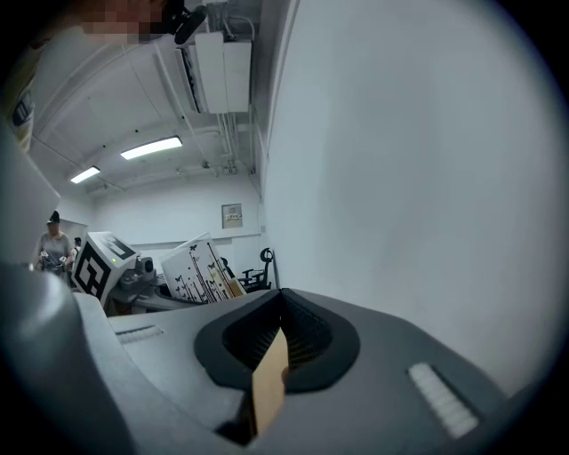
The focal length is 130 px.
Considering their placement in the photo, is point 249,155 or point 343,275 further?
point 249,155

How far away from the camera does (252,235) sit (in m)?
2.92

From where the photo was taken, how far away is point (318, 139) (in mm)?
342

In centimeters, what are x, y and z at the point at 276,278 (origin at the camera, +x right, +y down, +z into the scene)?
(-4.2, 72.7, 163.8)

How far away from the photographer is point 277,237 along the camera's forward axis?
1.29 meters

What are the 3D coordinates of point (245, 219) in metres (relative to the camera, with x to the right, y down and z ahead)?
(-0.766, -0.059, 2.942)

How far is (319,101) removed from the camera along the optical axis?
0.957ft

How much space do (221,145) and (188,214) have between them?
171.4 centimetres

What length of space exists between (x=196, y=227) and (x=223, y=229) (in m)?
0.63

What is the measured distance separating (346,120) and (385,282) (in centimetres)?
31.0

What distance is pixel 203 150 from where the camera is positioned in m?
2.27

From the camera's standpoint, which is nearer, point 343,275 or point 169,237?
point 343,275

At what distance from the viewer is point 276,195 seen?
1.17 metres

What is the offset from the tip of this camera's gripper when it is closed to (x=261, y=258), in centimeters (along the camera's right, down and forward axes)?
(-22.6, 41.0, 155.7)

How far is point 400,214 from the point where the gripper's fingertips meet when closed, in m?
0.19

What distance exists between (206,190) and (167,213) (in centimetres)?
112.4

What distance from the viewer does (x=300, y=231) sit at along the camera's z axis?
60.1 centimetres

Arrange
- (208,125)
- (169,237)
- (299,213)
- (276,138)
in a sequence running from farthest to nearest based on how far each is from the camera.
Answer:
(169,237), (208,125), (276,138), (299,213)

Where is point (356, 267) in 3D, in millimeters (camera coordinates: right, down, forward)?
(159, 94, 250)

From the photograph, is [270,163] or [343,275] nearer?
[343,275]

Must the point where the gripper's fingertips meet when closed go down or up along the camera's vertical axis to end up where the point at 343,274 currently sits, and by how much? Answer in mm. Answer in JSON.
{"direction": "down", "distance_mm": 75}

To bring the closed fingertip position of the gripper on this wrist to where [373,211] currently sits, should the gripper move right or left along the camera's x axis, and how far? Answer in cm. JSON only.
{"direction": "right", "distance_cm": 16.3}

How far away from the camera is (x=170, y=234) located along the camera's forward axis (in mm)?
2612

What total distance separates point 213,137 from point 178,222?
203.3 centimetres

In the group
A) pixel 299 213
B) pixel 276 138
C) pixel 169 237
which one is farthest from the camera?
pixel 169 237

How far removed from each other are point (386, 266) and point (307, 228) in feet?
1.16

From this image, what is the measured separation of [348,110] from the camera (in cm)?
20.4
